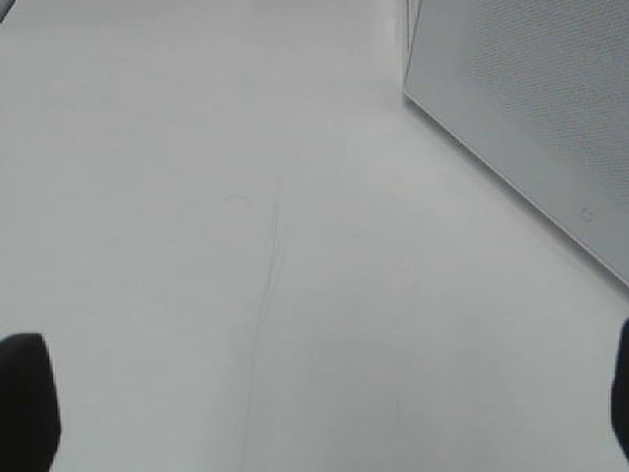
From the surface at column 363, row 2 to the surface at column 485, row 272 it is 309 millimeters.
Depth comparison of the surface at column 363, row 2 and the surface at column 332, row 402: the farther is the surface at column 363, row 2.
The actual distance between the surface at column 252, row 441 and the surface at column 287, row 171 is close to 197 millimeters.
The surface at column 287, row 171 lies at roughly 493 millimeters from the camera.
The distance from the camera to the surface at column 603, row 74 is 367 millimeters.
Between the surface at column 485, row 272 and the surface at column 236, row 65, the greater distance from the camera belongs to the surface at column 236, row 65.
